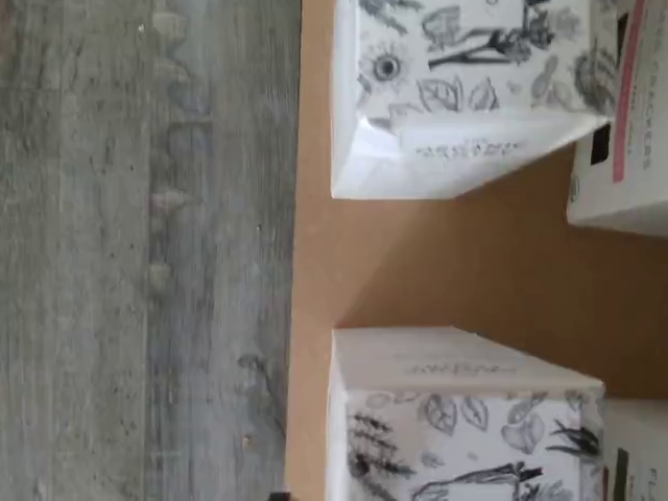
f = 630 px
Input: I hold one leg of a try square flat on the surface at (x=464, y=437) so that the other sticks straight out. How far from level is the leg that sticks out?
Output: 87 deg
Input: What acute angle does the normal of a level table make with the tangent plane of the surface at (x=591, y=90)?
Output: 71 deg
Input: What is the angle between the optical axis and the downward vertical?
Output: 3 deg
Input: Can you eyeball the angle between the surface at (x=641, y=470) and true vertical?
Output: 4 deg
